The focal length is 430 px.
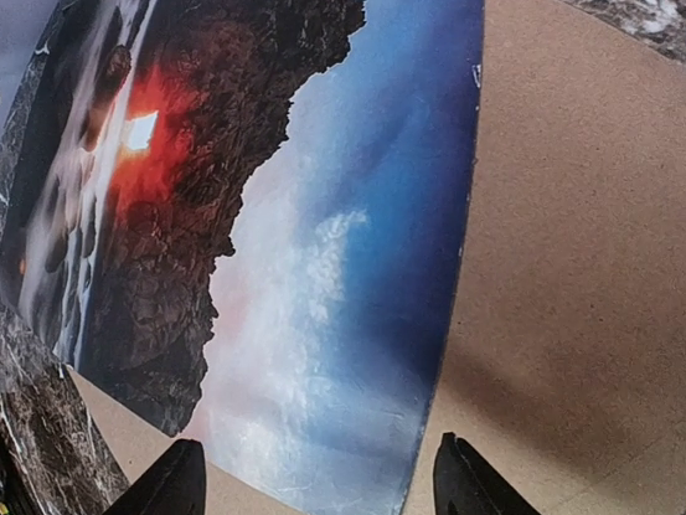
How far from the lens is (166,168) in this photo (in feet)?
0.646

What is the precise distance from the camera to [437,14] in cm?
13.8

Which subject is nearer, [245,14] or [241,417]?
[241,417]

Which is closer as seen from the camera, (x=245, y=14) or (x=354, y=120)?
(x=354, y=120)

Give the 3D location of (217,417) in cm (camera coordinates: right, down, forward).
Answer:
(-5.3, 6.9, 16.8)

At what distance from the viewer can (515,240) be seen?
122mm

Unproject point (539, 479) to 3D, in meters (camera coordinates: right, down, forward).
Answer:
(0.062, 0.069, 0.111)

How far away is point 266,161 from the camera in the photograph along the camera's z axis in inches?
6.58

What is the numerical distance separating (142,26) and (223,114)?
4.86 inches

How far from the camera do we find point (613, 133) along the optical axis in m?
0.109

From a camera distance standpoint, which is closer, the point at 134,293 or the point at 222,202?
the point at 222,202

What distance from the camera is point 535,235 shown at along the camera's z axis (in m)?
0.119

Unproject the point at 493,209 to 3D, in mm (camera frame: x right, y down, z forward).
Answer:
(47, -15, 126)

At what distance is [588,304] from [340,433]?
93mm

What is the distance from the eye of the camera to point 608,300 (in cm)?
10.8

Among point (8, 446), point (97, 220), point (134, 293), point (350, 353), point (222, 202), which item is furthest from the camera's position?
point (8, 446)

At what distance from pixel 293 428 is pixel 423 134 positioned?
0.116 m

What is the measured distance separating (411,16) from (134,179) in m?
0.163

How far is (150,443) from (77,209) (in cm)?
15.6

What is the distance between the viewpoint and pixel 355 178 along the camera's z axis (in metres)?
0.148

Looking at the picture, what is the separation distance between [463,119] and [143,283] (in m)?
0.166

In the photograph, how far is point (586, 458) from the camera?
10.5 cm

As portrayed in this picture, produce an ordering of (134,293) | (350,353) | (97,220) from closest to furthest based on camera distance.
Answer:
1. (350,353)
2. (134,293)
3. (97,220)
